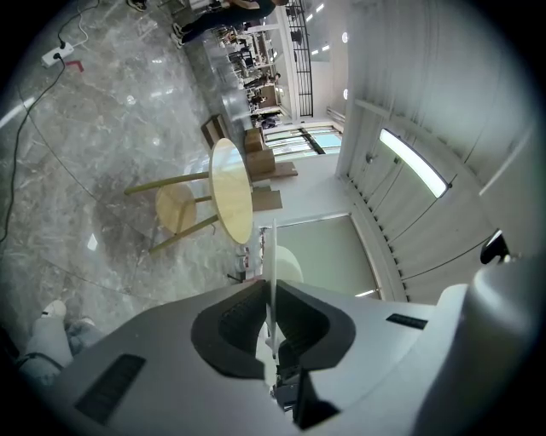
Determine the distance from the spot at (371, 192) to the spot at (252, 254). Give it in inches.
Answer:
My estimate is 105.2 in.
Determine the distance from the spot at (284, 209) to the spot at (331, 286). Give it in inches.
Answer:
My estimate is 74.0 in.
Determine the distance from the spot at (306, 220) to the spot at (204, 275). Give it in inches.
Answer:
My estimate is 88.8 in.
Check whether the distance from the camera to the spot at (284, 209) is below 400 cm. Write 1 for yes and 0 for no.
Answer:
1
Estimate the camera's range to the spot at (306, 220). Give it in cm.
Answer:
Maybe 281.9 cm.
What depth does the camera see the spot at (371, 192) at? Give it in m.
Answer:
Depth: 2.238 m.
